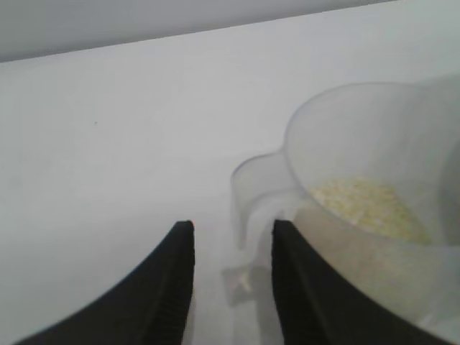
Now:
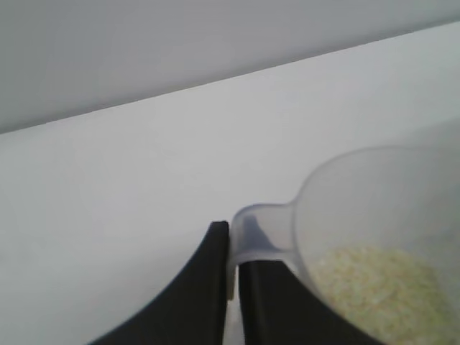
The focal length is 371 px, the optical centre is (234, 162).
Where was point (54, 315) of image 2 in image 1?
[78, 211]
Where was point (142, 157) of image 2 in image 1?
[155, 92]
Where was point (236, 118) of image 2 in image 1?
[244, 64]
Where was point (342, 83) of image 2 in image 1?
[346, 40]
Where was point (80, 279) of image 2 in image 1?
[100, 186]
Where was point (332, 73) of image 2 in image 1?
[338, 31]
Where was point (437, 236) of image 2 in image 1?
[414, 172]
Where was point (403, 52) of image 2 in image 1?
[407, 16]
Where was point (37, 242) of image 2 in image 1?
[60, 155]
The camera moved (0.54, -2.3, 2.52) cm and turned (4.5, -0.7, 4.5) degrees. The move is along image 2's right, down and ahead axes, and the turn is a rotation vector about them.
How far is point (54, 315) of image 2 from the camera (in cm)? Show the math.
In image 1: (78, 211)
Lens distortion: small
Corrected for the turn = (78, 211) rotated by (-4.5, 0.7, -4.5) degrees = (87, 253)
Parallax in y = 253 − 315 = -62 px
Pixels from centre = 253 − 162 = 91 px
Depth = (focal length × move down − pixels from centre × move ahead) / parallax = (371 × (-2.3) − 91 × 2.52) / (-62) = (-853.3 − 229.32) / (-62) = -1082.62 / (-62) = 17.5 cm
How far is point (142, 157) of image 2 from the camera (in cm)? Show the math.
In image 1: (155, 92)
Lens distortion: small
Corrected for the turn = (155, 92) rotated by (-4.5, 0.7, -4.5) degrees = (157, 128)
Parallax in y = 128 − 157 = -29 px
Pixels from centre = 128 − 162 = -34 px
Depth = (focal length × move down − pixels from centre × move ahead) / parallax = (371 × (-2.3) − (-34) × 2.52) / (-29) = (-853.3 − (-85.68)) / (-29) = -767.62 / (-29) = 26.5 cm
